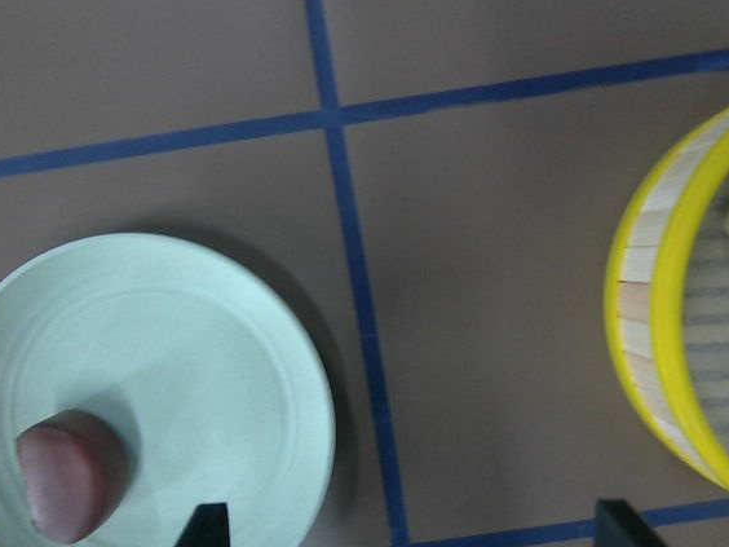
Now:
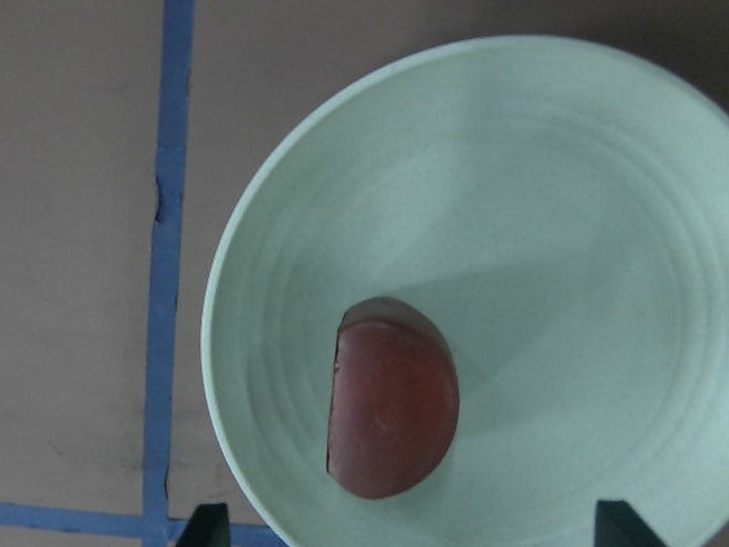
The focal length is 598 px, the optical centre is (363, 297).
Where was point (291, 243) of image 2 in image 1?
[3, 391]
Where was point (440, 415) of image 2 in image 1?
[88, 475]
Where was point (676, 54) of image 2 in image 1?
[204, 215]
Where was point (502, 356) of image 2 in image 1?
[163, 427]
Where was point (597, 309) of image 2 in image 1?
[213, 380]
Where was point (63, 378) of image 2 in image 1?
out of view
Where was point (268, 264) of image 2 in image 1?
out of view
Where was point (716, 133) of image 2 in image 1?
[218, 259]
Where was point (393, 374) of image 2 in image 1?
[52, 457]
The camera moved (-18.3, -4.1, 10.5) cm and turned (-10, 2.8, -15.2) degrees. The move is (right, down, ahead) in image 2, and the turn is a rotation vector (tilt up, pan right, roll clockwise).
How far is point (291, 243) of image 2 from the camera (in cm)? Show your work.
Same point in image 1: (3, 391)
Lens distortion: small
Corrected for the turn = (3, 391) rotated by (10, -2.8, 15.2) degrees = (-37, 184)
Parallax in x = -37 - 291 = -328 px
Pixels from centre = -37 - 363 = -400 px
Depth = (focal length * move right - pixels from centre * move ahead) / parallax = (598 * (-18.3) - (-400) * 10.5) / (-328) = (-10943.4 - (-4200)) / (-328) = -6743.4 / (-328) = 20.6 cm
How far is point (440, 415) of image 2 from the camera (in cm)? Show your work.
Same point in image 1: (88, 475)
Lens distortion: small
Corrected for the turn = (88, 475) rotated by (10, -2.8, 15.2) degrees = (36, 289)
Parallax in x = 36 - 440 = -404 px
Pixels from centre = 36 - 363 = -327 px
Depth = (focal length * move right - pixels from centre * move ahead) / parallax = (598 * (-18.3) - (-327) * 10.5) / (-404) = (-10943.4 - (-3433.5)) / (-404) = -7509.9 / (-404) = 18.6 cm
